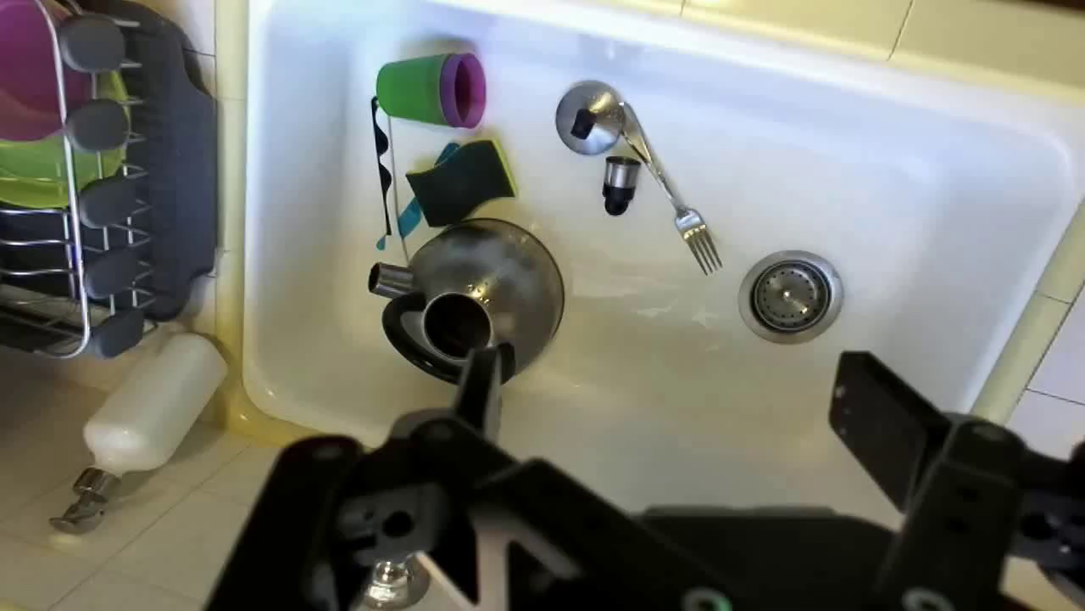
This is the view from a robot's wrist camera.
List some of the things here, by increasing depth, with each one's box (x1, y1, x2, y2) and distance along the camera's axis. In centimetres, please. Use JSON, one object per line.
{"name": "purple plastic cup", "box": [0, 0, 91, 141], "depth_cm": 50.8}
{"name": "dish rack", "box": [0, 0, 217, 359], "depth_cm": 55.2}
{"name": "green bowl", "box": [0, 72, 127, 209], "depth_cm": 55.3}
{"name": "white soap dispenser", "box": [50, 334, 226, 534], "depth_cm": 58.3}
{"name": "green plastic cup", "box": [376, 53, 486, 128], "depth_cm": 64.5}
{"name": "metal kettle", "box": [368, 219, 565, 384], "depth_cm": 65.6}
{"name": "metal kettle lid", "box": [555, 81, 626, 155], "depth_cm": 66.1}
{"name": "purple plastic cup", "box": [440, 53, 487, 129], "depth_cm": 67.2}
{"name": "black silver bottle stopper", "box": [602, 156, 641, 216], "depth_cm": 67.3}
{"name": "metal fork", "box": [620, 101, 721, 275], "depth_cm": 69.2}
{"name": "green sponge", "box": [406, 140, 515, 227], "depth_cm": 70.8}
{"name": "metal sink strainer", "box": [739, 250, 843, 344], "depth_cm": 71.1}

